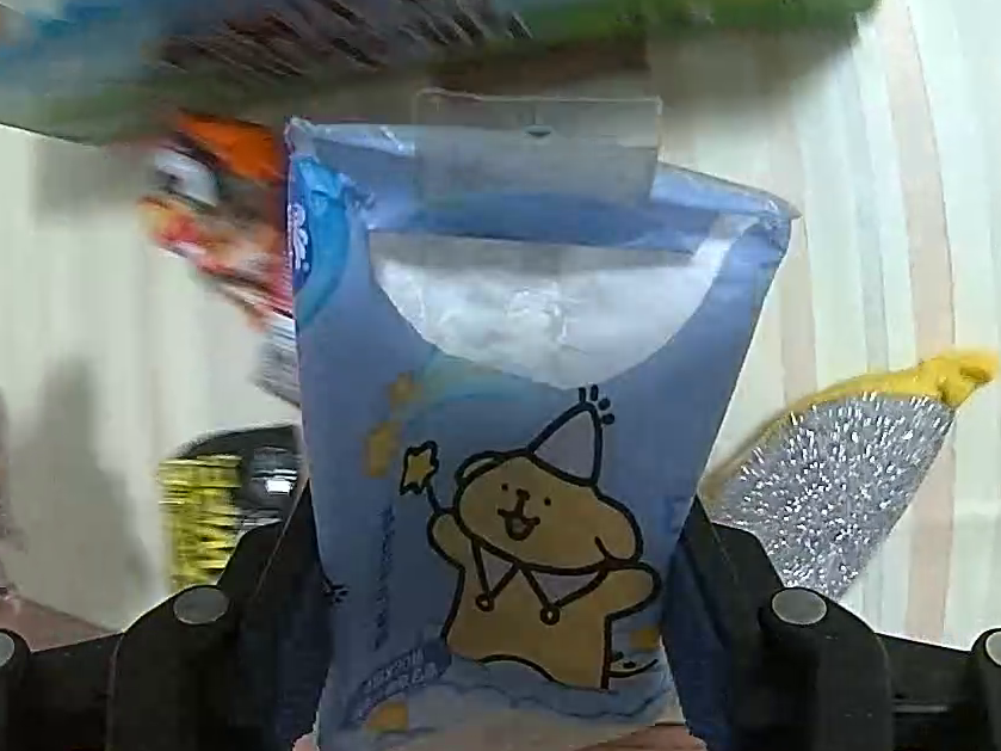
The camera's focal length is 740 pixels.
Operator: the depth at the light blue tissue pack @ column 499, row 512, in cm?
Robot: 8.4 centimeters
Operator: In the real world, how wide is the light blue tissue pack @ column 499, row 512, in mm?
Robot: 47 millimeters
